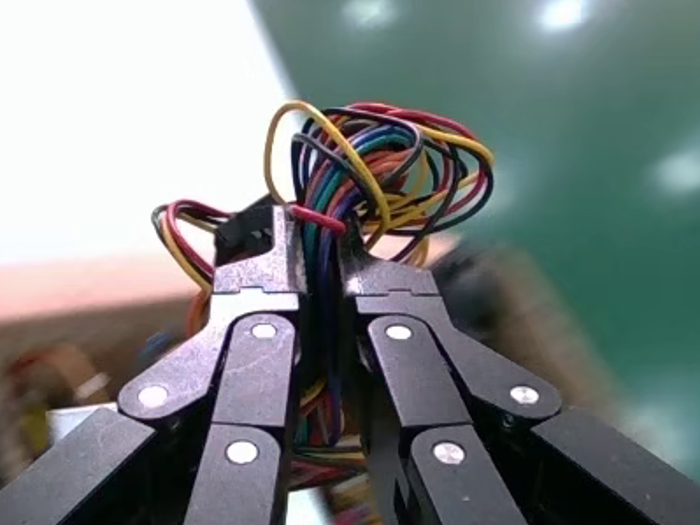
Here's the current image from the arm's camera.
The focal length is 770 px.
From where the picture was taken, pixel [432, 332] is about 12 centimeters away.
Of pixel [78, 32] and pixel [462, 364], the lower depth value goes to pixel [462, 364].
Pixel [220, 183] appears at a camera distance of 84 centimeters.
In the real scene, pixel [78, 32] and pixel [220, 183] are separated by 31 centimeters, point to point.
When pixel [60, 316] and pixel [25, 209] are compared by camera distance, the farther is pixel [25, 209].
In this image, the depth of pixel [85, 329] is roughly 36 centimeters.
